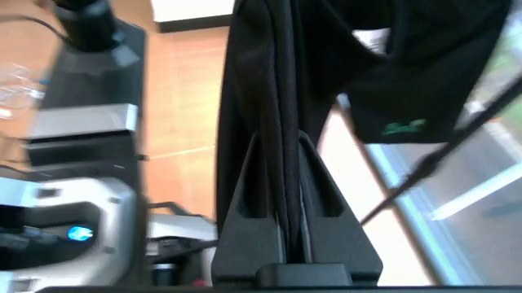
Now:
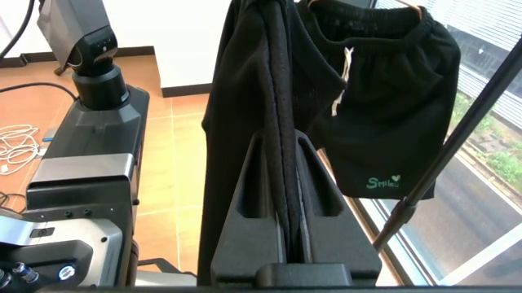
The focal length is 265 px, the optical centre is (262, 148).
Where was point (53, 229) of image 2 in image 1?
[59, 190]
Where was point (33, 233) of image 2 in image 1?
[38, 195]
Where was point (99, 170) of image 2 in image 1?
[100, 124]
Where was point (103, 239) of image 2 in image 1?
[115, 200]
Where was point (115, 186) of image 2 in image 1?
[120, 142]
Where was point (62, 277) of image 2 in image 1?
[75, 237]
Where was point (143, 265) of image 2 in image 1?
[154, 208]
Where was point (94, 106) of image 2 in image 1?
[83, 46]
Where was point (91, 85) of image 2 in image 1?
[78, 22]
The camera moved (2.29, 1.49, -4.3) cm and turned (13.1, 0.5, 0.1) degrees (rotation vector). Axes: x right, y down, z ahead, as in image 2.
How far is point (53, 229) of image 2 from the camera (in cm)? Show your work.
Match in image 1: (59, 190)
Lens distortion: too large to triangulate
Depth by eye ≈ 32.9 cm
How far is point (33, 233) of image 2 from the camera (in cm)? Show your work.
Match in image 1: (38, 195)
Lens distortion: too large to triangulate
Depth by eye ≈ 32.2 cm
